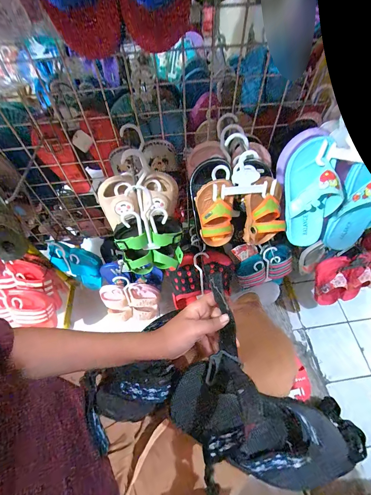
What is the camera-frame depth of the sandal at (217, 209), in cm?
45.8
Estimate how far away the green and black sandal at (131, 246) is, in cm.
52.2
